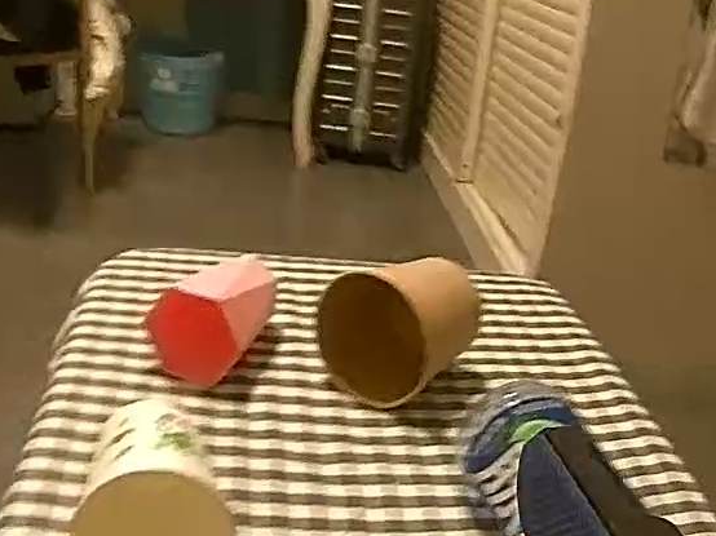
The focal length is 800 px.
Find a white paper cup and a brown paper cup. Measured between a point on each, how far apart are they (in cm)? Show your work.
White paper cup: pixel (149, 531), depth: about 31.6 cm
Brown paper cup: pixel (371, 362), depth: about 51.1 cm
Offset in the image plane: about 12.7 cm
Depth offset = 51.1 - 31.6 = 19.5 cm
Straight-line distance = sqrt(offset in the image plane^2 + depth offset^2) = sqrt(12.7^2 + 19.5^2) = 23.3 cm
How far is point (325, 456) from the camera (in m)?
0.433
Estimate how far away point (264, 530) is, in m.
0.374
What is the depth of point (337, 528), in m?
0.378
